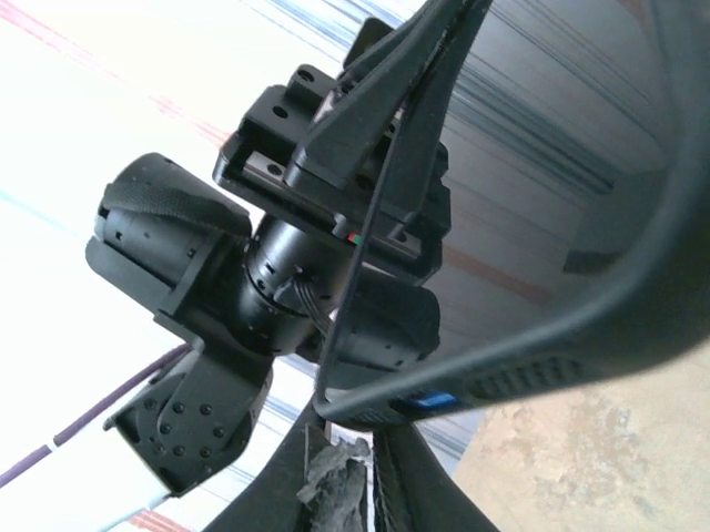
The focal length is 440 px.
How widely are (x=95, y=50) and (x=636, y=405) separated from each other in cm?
79.6

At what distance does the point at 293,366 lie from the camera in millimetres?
644

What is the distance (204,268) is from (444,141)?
0.526m

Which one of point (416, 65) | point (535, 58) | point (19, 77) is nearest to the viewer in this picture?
point (416, 65)

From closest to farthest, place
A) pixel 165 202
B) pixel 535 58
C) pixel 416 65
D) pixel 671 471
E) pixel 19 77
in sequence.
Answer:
pixel 416 65 < pixel 165 202 < pixel 671 471 < pixel 535 58 < pixel 19 77

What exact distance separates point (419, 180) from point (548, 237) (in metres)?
0.610

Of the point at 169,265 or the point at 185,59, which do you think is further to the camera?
the point at 185,59

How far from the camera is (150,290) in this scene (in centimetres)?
23.5

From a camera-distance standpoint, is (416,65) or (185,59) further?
(185,59)

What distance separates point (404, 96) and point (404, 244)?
2.24 inches

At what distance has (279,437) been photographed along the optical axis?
640mm

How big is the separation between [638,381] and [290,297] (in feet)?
1.194

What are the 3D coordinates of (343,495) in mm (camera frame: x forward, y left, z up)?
(69, 1, -37)

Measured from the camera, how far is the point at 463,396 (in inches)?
2.08

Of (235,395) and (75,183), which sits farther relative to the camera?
(75,183)

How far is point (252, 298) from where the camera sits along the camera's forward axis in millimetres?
220

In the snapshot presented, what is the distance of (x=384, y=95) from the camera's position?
13.4 centimetres

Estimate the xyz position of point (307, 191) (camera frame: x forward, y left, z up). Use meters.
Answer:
(0.150, 0.015, 0.025)

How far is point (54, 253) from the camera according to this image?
24.16 inches

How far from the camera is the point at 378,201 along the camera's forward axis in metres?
0.147

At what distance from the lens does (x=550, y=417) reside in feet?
1.567

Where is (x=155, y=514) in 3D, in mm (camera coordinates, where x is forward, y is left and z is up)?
(621, 282, -361)

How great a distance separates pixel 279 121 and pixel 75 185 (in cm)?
58.7
